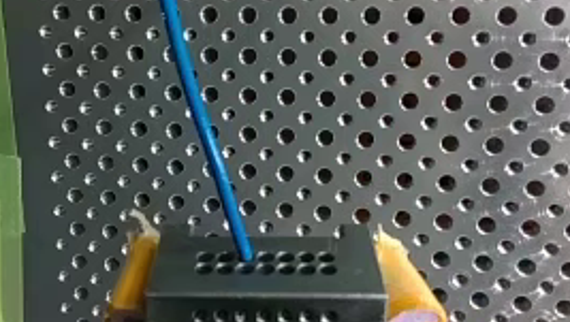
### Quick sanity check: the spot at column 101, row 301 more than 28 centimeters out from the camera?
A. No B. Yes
B.

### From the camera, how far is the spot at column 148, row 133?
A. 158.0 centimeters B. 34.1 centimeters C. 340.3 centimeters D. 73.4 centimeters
B.

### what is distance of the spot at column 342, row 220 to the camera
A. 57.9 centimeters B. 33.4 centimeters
B.

